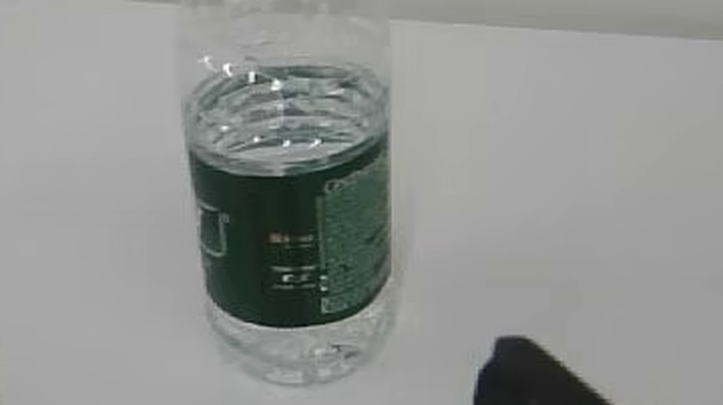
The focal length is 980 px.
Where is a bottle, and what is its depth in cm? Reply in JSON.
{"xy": [288, 105], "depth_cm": 25.9}
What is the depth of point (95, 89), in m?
0.473
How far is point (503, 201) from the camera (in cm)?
37.8
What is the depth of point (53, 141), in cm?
43.6
